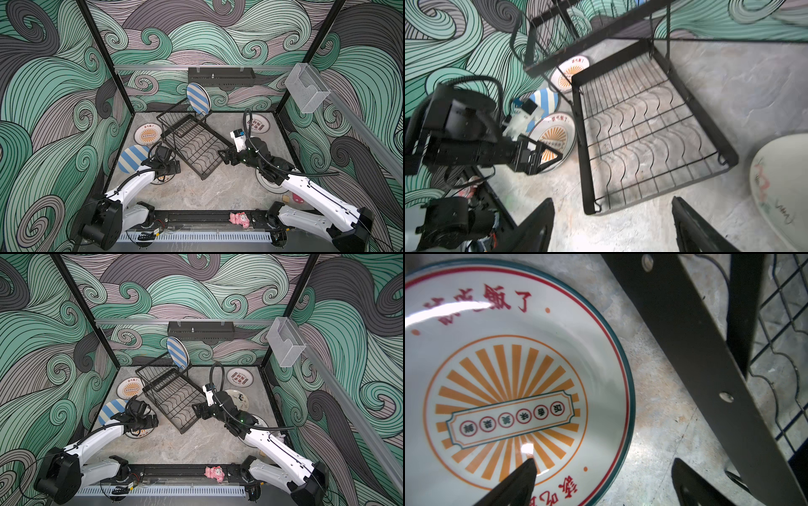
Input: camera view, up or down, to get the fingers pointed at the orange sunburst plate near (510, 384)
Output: Direction: up.
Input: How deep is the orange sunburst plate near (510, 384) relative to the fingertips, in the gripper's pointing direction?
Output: 4.6 centimeters ahead.
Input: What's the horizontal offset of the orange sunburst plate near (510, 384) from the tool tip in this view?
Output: Best guess: 7.8 centimeters left.
